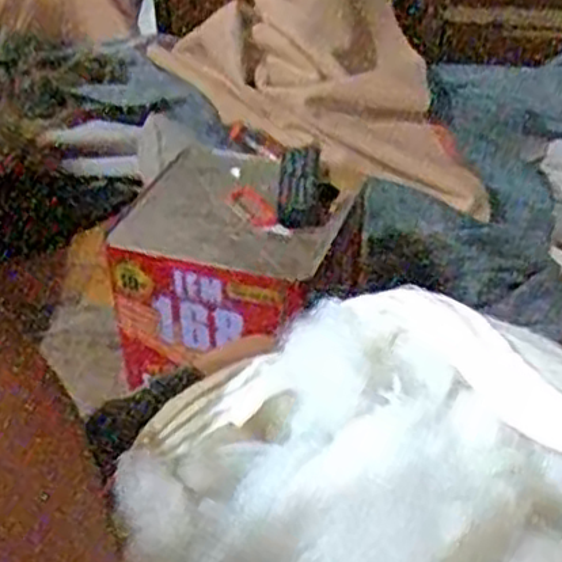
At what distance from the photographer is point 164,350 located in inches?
36.32

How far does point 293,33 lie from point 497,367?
981mm

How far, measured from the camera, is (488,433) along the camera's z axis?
284 mm

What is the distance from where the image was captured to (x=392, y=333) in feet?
1.005

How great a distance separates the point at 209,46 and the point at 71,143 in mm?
276

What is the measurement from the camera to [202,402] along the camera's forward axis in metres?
0.373

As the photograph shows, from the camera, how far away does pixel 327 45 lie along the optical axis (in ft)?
3.854

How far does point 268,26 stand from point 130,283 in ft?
1.554

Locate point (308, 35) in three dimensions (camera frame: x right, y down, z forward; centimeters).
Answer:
(3.7, -32.4, 119.0)

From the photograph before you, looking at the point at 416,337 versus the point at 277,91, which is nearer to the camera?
the point at 416,337

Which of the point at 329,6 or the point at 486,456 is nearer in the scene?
the point at 486,456

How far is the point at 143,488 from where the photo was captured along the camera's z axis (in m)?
0.344

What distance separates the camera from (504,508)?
0.258 metres

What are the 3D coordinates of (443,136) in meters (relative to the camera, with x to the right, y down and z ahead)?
(0.211, -0.188, 1.153)

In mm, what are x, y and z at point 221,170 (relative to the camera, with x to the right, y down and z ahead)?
(-64, -121, 981)

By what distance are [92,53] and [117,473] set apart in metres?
1.154

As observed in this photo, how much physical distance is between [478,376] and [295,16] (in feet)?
3.233

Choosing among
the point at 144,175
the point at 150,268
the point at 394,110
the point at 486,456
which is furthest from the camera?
the point at 144,175

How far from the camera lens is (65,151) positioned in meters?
1.383

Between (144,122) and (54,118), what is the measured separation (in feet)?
0.569

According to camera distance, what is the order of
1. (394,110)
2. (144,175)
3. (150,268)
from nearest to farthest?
(150,268) < (394,110) < (144,175)

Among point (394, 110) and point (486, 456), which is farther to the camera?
point (394, 110)

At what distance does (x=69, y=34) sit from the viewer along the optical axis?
1443 millimetres
